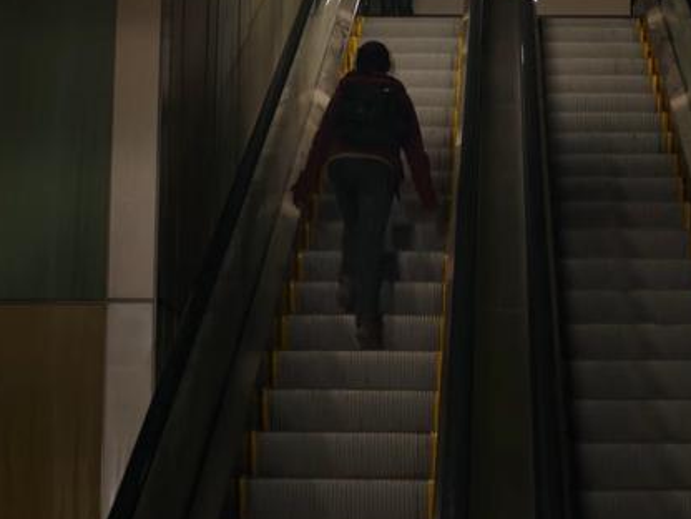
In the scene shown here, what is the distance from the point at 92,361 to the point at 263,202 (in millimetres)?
1024

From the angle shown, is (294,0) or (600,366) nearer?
(600,366)

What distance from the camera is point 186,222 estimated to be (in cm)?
765

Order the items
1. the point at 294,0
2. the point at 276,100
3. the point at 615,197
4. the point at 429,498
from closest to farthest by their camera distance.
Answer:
the point at 429,498 < the point at 276,100 < the point at 615,197 < the point at 294,0

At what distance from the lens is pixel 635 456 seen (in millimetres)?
6508

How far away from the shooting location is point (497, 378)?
18.6 ft

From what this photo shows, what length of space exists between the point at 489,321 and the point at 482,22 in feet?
12.1

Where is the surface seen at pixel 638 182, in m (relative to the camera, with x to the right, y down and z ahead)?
(1.69, -0.44, 9.08)

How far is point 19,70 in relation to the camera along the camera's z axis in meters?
7.27

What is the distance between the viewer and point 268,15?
10484 mm

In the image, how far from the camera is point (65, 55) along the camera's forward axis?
7230mm

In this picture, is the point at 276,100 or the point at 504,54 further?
the point at 504,54

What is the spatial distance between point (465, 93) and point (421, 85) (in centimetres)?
360

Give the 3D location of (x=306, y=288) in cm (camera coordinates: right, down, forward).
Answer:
(-18, 14, 771)

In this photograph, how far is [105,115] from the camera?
23.5 ft

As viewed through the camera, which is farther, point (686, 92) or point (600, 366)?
point (686, 92)

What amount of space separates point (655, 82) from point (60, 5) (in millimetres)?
4970

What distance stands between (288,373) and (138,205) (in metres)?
1.00

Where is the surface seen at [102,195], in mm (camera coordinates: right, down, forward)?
(-1056, -281, 7096)

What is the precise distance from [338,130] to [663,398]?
205 cm

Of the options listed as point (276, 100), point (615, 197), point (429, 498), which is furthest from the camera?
point (615, 197)

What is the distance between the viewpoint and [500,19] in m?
10.7

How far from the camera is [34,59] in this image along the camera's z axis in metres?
7.26
